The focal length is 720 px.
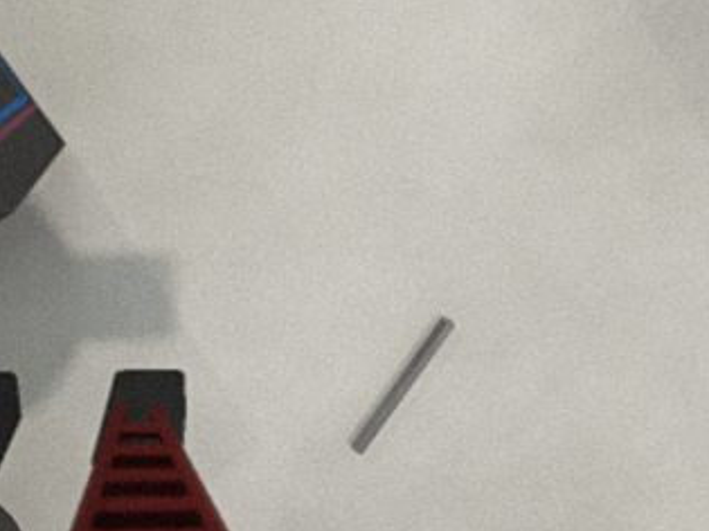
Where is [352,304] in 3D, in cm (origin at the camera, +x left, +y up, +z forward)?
(0.1, -0.7, 13.7)

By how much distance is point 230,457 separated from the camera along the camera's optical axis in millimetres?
145

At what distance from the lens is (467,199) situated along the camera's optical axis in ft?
0.438

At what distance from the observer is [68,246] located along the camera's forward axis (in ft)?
0.399

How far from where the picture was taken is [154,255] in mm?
125

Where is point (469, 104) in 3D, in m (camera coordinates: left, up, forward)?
(-0.019, 0.028, 0.127)

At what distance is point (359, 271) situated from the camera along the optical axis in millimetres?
135

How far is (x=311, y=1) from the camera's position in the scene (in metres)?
0.114

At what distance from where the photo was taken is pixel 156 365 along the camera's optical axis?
0.440 feet

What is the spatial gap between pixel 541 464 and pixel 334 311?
0.190ft

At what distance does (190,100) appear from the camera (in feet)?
0.381

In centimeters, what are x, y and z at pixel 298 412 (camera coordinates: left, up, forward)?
(1.1, -2.9, 14.4)

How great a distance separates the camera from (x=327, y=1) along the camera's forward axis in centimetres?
11.5
